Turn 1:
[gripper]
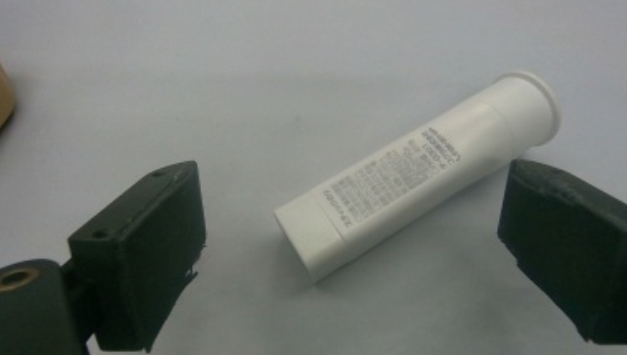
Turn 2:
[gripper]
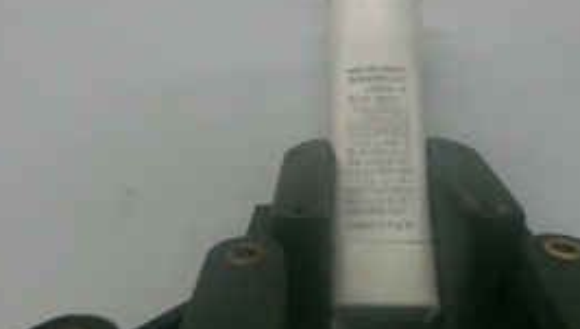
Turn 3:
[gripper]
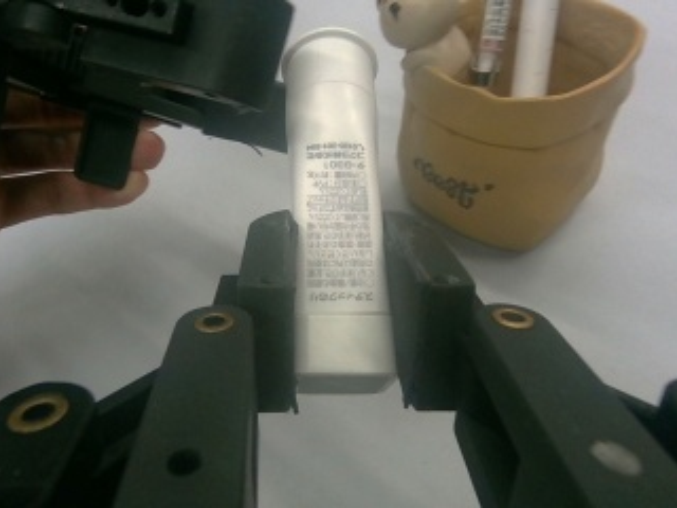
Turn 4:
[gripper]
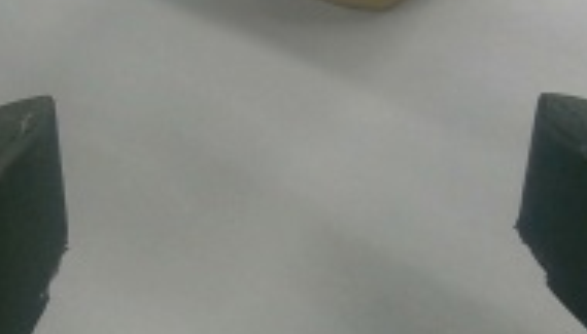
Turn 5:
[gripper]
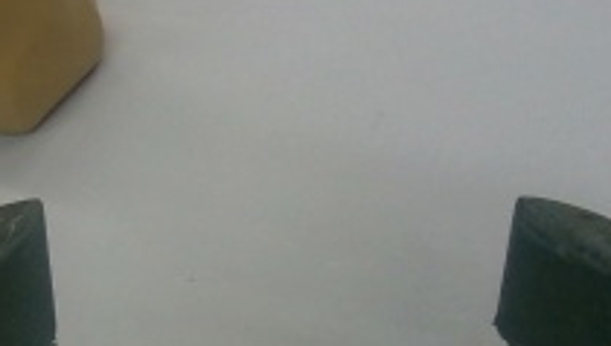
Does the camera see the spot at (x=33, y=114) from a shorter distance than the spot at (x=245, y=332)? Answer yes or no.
No.
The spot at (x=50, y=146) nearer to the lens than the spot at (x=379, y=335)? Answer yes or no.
No.
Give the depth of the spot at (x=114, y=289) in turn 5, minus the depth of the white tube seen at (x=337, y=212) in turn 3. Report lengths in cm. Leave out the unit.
9
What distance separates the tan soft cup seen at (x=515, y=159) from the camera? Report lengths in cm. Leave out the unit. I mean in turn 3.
16
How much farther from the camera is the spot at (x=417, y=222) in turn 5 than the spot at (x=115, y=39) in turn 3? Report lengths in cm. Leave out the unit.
10
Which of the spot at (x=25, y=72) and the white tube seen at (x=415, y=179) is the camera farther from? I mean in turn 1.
spot at (x=25, y=72)
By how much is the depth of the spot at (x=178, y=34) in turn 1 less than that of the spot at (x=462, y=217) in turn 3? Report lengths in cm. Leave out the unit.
4
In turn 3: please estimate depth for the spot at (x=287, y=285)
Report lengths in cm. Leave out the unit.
7
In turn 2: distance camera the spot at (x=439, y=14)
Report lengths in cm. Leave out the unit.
14
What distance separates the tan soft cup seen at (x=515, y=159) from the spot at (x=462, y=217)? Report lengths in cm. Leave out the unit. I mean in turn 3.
4
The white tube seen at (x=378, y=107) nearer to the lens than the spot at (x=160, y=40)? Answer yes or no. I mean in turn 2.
Yes.
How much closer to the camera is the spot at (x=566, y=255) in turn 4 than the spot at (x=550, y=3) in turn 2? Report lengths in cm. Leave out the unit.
4
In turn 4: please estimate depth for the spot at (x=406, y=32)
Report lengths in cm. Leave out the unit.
17
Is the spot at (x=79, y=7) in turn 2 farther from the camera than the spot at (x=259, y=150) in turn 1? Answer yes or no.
Yes.
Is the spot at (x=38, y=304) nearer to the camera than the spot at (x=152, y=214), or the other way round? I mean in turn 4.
spot at (x=38, y=304)
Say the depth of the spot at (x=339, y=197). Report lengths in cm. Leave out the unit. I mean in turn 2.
9
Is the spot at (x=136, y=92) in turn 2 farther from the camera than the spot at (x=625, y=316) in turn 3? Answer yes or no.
No.
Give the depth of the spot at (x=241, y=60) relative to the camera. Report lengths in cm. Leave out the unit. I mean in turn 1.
15
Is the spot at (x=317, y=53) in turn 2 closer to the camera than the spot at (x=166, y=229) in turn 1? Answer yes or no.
No.
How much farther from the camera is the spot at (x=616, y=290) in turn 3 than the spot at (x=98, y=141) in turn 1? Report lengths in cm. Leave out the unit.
5
